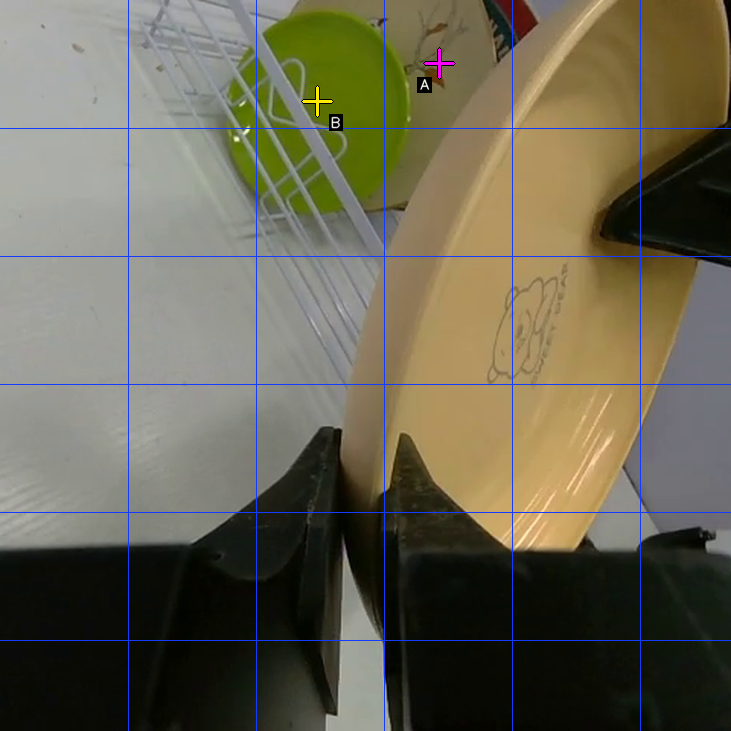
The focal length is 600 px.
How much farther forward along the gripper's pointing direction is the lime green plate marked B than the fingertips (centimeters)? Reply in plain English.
The forward distance from the fingertips along the tool axis to the lime green plate marked B is 36.7cm.
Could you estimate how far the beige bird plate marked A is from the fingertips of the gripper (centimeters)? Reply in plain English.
The beige bird plate marked A lies roughly 41.5cm from the fingertips.
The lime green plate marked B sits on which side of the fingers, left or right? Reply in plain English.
The lateral correction needed for the lime green plate marked B is to the left.
